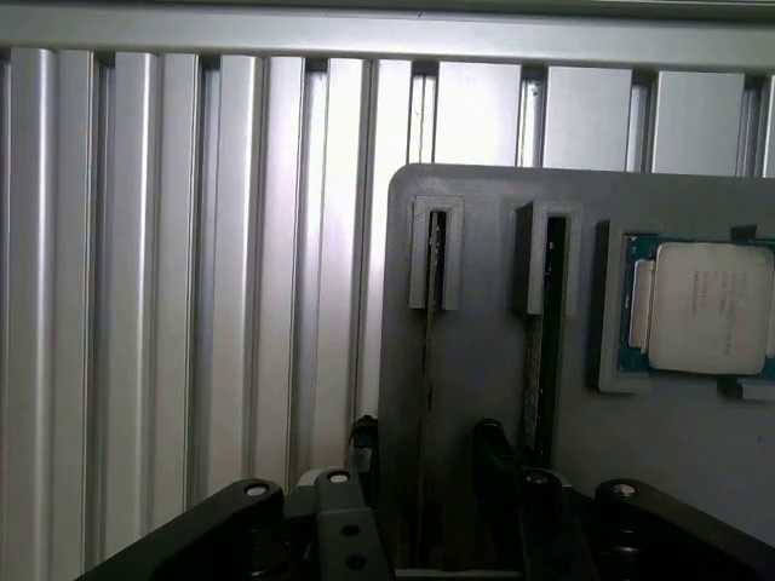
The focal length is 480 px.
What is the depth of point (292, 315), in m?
0.179
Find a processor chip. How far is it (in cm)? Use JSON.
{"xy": [711, 295], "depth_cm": 15.1}
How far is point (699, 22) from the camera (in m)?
0.169
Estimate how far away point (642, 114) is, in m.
0.173
